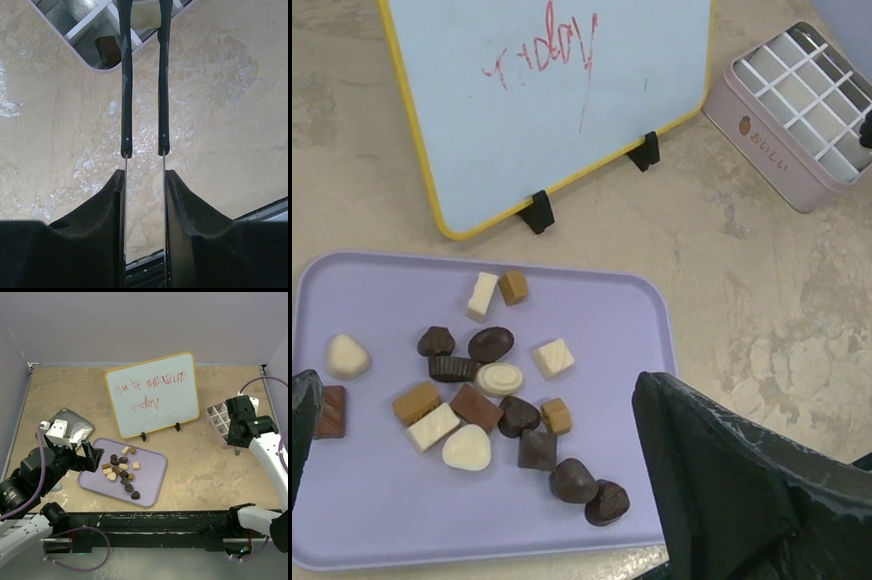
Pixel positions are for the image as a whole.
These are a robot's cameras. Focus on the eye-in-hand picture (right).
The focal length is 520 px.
the lavender tray at column 382, row 507 less than 6in from the end effector fingertips
Return JSON.

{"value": false}

